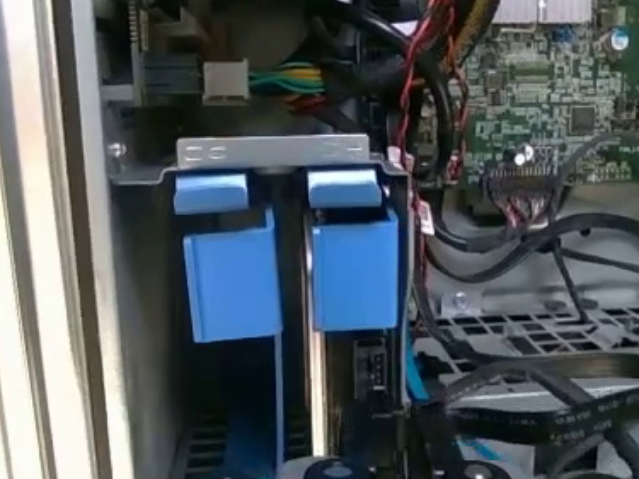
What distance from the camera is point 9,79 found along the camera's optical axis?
29.4 cm

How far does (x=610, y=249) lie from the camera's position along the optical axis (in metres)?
0.325

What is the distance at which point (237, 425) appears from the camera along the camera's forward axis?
0.869 ft

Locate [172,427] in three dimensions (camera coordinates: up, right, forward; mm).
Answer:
(-64, -50, 234)

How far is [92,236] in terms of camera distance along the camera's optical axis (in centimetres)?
14.4

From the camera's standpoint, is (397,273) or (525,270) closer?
(397,273)

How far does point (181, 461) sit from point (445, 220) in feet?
0.504

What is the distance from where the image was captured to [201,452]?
0.245m

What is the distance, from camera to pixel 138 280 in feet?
0.562

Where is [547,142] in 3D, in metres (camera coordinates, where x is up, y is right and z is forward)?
(0.044, 0.102, 0.299)

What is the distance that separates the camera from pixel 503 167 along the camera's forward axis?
299mm

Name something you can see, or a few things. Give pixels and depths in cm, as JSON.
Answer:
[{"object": "disk", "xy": [356, 263], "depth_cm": 16.1}]

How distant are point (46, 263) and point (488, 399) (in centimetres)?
20.2

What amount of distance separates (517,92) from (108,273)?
21.1cm

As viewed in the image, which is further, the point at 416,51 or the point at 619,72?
the point at 619,72

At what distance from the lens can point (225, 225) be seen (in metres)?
0.159

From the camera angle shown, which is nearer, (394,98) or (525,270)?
(394,98)

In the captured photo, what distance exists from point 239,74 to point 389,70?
0.056 m
